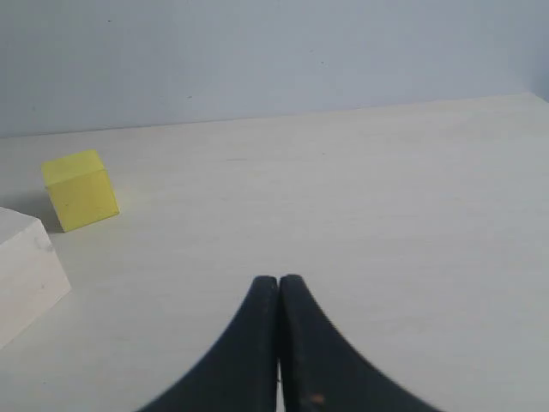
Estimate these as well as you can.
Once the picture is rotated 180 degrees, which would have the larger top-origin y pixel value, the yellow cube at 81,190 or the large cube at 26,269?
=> The yellow cube
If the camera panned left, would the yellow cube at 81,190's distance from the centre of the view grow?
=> No
